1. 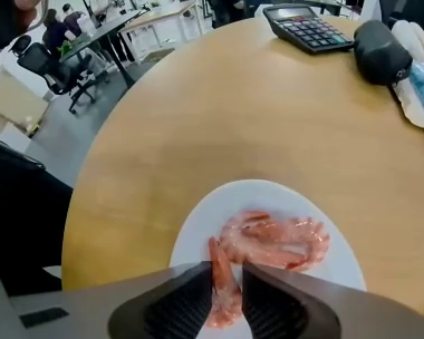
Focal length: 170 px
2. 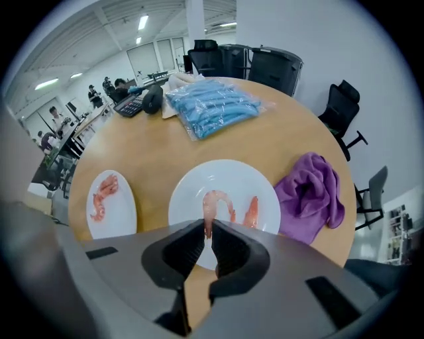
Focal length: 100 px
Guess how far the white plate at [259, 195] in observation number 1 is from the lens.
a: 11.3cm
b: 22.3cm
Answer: a
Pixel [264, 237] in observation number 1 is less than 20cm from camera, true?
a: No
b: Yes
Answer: b
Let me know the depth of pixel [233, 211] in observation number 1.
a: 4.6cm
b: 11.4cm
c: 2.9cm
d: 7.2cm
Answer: b
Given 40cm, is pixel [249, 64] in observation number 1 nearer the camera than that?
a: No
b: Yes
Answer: b
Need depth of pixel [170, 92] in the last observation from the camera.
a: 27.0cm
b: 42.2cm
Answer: a
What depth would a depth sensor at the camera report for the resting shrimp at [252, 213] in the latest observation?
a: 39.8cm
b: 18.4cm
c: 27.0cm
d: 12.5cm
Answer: d
